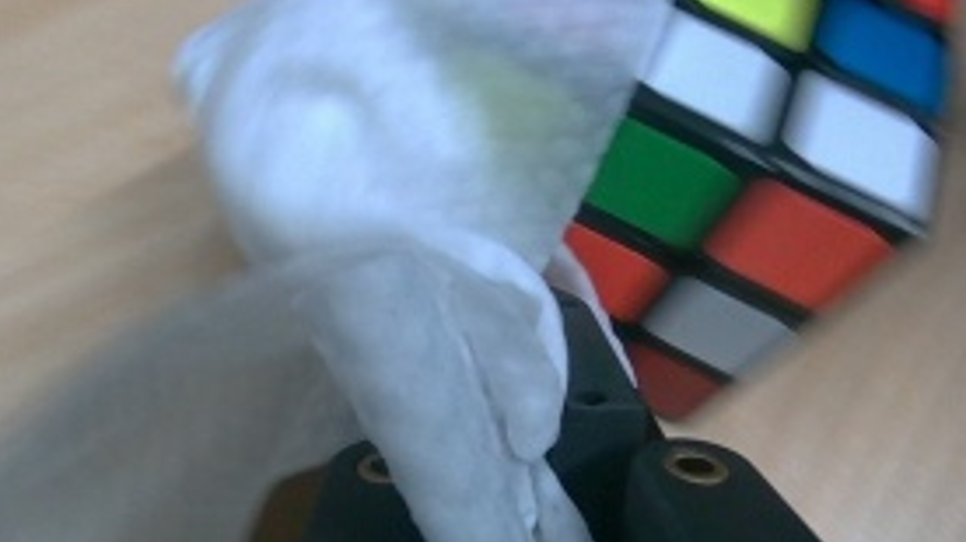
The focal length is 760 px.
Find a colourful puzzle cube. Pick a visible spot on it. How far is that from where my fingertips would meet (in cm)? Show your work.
Where the fingertips would meet: pixel (494, 335), depth ≈ 11.2 cm
Colourful puzzle cube: pixel (764, 190), depth ≈ 7.8 cm
Ahead = object depth − fingertip depth = 7.8 − 11.2 = -3.4 cm
Right of the fingertips ≈ 2.5 cm
Down from the fingertips ≈ -1.5 cm
Straight-line distance = √(ahead² + right² + down²) = √((-3.4)² + 2.5² + (-1.5)²) = 4.5 cm
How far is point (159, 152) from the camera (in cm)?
13.6
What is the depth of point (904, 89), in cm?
8.2
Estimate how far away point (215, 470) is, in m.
0.103
